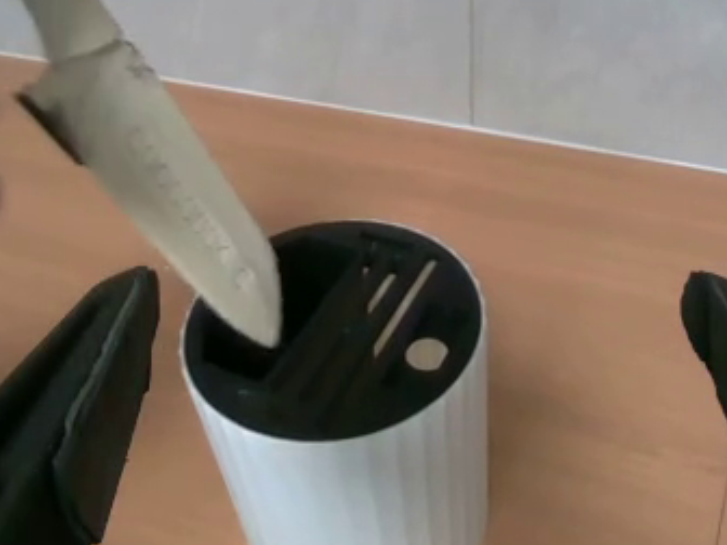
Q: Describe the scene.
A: A white, ribbed cylindrical container with a black slotted top stands on a wood-toned surface. A knife with a pale blade points down towards the opening in its top. Dark gripper fingers show at the left and right edges, and there is a light grey surface at the back.
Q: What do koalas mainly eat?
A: Koalas mainly eat eucalyptus leaves.
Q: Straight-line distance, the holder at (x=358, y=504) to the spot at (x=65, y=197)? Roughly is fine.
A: About 703 millimeters
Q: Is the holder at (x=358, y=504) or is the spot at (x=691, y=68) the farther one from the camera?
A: The spot at (x=691, y=68)
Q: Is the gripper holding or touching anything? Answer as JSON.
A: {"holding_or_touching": null, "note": "no contact with the dark fingers is visible"}
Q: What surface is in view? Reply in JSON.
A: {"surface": "wood-toned, orange-brown"}
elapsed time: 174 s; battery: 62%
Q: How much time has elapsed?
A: 174 seconds
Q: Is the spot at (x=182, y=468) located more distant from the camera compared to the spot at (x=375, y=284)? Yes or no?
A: Yes
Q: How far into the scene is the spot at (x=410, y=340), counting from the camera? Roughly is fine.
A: About 341 millimeters
